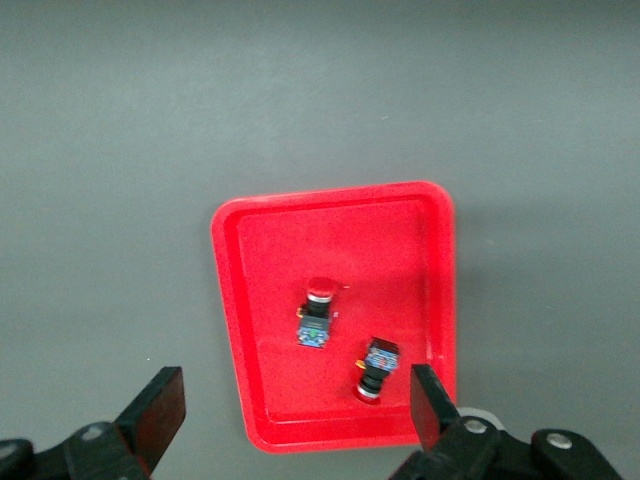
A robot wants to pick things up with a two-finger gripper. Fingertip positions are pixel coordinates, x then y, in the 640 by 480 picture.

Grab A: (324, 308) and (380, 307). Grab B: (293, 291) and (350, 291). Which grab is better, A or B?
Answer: B

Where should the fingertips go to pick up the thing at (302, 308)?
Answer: [[290, 306], [338, 314]]

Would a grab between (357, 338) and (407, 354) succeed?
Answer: Yes

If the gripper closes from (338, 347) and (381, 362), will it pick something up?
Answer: No

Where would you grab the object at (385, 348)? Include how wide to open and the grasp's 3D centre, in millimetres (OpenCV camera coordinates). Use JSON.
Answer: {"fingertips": [[346, 359], [392, 376]], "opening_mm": 63, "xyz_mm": [59, 157, 491]}

